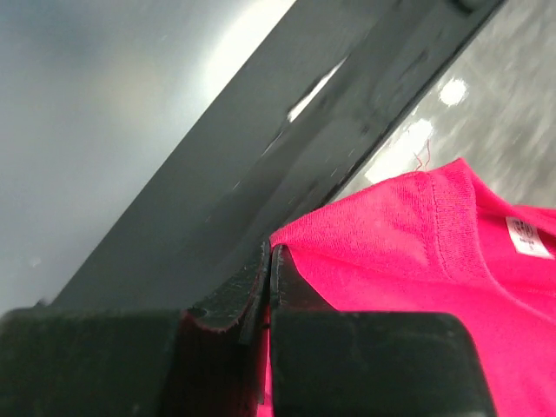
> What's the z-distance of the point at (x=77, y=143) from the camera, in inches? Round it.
approx. 11 in
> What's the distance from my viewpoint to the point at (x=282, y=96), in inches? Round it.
approx. 11 in
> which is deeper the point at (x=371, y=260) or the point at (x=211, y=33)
the point at (x=211, y=33)
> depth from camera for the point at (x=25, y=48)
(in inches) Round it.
approx. 10 in
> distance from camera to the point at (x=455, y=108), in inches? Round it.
approx. 11 in
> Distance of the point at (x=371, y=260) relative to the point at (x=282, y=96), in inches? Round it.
approx. 6 in
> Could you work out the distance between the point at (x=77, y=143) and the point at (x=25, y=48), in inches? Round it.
approx. 3 in
